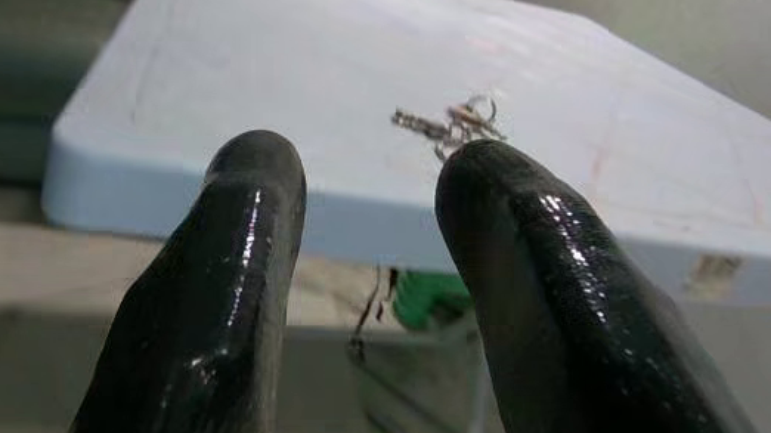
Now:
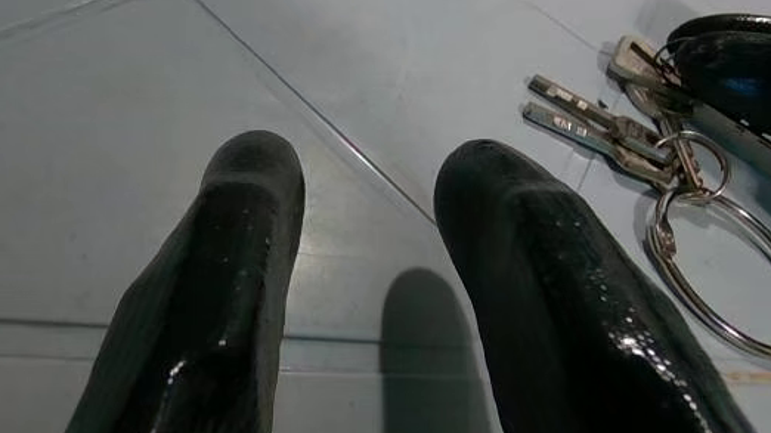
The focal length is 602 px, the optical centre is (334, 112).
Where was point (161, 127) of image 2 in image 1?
[262, 115]
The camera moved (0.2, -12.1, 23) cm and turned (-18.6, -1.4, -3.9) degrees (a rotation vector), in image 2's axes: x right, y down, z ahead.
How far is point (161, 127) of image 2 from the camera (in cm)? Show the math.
Same point in image 1: (262, 115)
Lens distortion: small
Corrected for the turn = (262, 115) rotated by (18.6, 1.4, 3.9) degrees = (280, -92)
Parallax in y = -92 - 127 = -219 px
Pixels from centre = -92 - 112 = -204 px
Depth = (focal length · move down - pixels from centre · move ahead) / parallax = (602 · (-12.1) - (-204) · 23) / (-219) = (-7284.2 - (-4692)) / (-219) = -2592.2 / (-219) = 11.8 cm
